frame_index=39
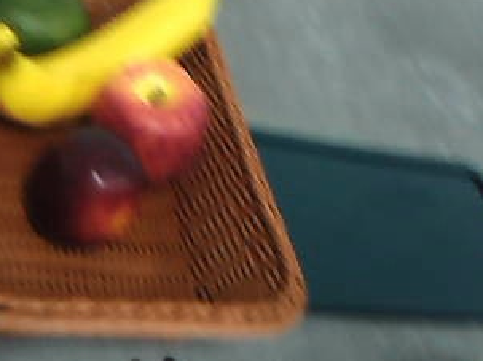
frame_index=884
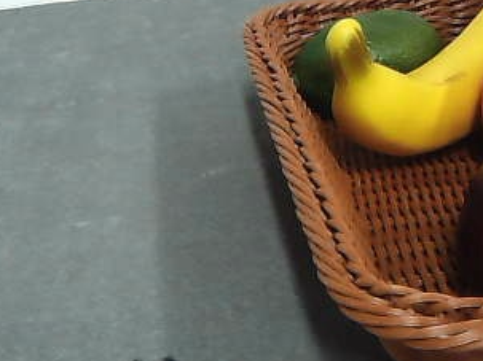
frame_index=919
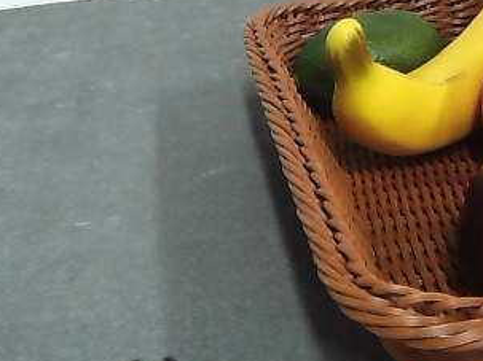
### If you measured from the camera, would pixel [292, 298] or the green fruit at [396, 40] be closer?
Pixel [292, 298] is closest.

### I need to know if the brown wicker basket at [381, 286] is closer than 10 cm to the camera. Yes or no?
no

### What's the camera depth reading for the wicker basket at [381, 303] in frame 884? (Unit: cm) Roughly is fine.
22 cm, roughly.

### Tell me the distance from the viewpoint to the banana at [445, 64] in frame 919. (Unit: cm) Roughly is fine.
38 cm from the camera.

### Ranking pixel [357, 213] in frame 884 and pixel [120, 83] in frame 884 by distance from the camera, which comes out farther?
Pixel [120, 83] in frame 884, I'd say.

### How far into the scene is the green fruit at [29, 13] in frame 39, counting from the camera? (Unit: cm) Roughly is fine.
I'd estimate 44 cm.

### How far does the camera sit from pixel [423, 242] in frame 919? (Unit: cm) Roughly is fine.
Looks like 33 cm.

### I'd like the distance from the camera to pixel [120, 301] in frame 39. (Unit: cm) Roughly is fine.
Its depth is about 39 cm.

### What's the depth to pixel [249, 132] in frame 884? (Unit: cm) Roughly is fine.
Roughly 44 cm from the viewpoint.

